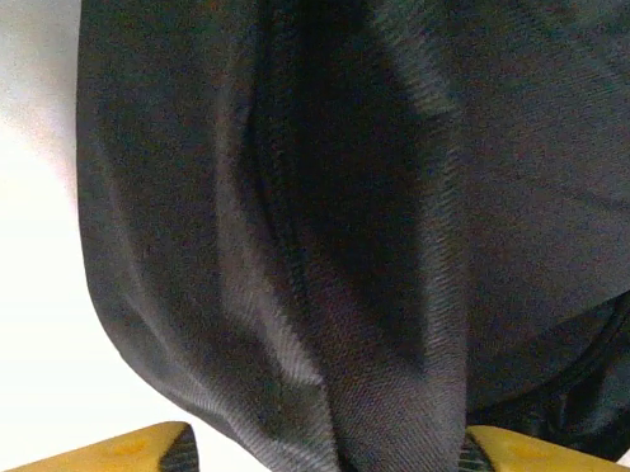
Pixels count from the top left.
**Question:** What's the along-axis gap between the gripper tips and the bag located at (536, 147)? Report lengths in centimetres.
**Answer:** It's 9.3 centimetres.

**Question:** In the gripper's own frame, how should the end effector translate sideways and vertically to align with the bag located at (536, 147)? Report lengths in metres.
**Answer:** It's 0.067 metres to the right and 0.036 metres up in the gripper's frame.

